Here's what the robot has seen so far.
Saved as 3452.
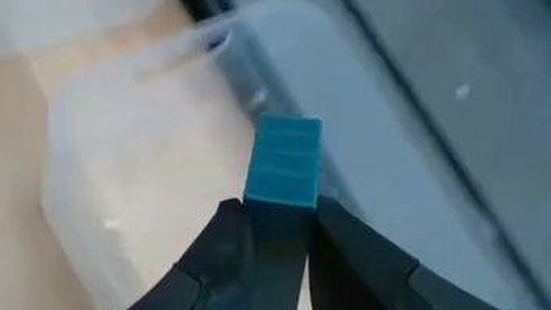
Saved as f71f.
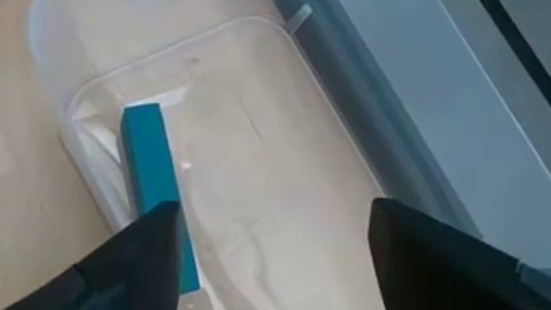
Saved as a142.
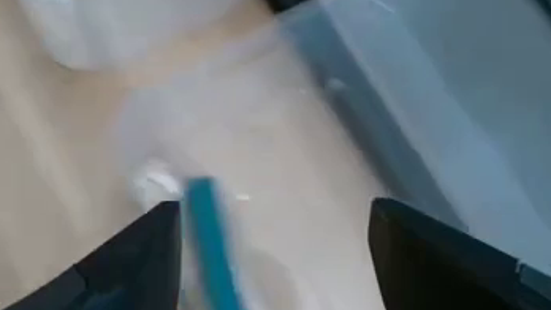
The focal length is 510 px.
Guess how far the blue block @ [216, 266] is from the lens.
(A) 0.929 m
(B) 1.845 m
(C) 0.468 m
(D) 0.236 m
(D)
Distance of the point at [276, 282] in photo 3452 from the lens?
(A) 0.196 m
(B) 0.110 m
(B)
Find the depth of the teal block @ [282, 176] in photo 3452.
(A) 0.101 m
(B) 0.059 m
(A)
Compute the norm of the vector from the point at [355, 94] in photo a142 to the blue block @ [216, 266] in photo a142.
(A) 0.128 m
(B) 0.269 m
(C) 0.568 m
(A)
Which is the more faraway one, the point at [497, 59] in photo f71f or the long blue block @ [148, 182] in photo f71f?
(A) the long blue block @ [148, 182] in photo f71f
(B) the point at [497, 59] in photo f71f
(B)
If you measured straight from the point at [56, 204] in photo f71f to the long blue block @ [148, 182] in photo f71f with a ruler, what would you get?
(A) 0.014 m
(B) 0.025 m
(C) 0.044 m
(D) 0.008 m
(C)
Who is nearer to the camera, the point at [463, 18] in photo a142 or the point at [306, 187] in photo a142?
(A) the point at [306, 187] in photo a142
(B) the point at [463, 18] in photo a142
(A)
